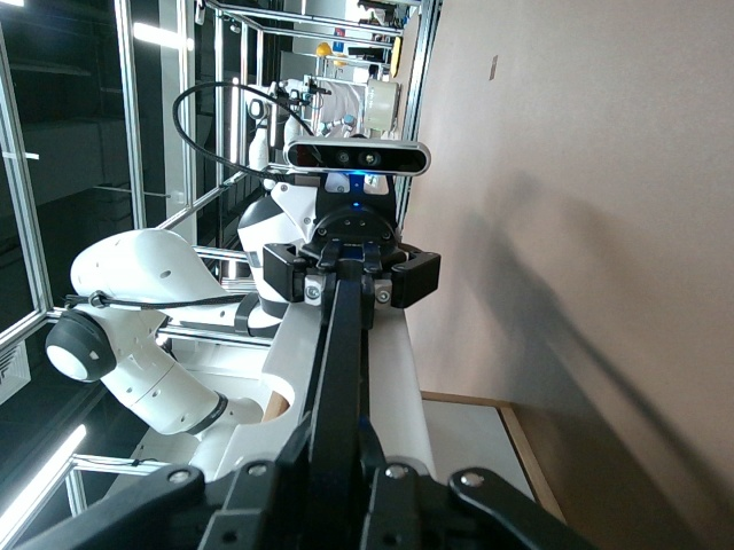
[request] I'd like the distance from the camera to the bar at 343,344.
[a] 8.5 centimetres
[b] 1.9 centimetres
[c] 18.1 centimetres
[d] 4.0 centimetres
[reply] c
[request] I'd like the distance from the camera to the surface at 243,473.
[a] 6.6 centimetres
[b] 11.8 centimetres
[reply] b
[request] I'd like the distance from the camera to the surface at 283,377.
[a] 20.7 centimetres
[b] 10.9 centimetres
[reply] a
